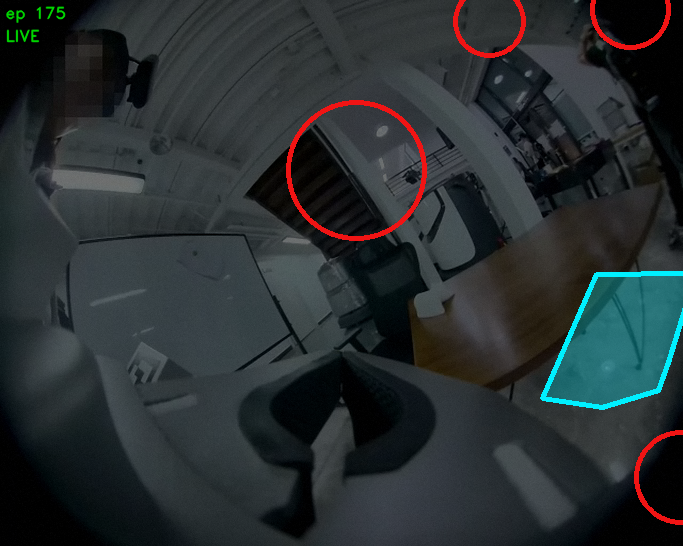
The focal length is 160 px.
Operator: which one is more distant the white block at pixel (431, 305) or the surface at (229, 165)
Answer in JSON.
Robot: {"estimate": "surface at (229, 165)"}
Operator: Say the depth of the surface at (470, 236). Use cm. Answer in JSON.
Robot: {"estimate_cm": 125}
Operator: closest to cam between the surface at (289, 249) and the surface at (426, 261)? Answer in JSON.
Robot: {"estimate": "surface at (426, 261)"}
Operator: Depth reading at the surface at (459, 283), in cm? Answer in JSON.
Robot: {"estimate_cm": 57}
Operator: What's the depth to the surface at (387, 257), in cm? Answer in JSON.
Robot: {"estimate_cm": 102}
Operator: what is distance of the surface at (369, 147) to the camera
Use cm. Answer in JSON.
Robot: {"estimate_cm": 477}
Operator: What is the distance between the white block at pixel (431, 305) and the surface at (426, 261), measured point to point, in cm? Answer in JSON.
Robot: {"estimate_cm": 92}
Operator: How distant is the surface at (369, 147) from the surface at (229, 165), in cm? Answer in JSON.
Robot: {"estimate_cm": 511}
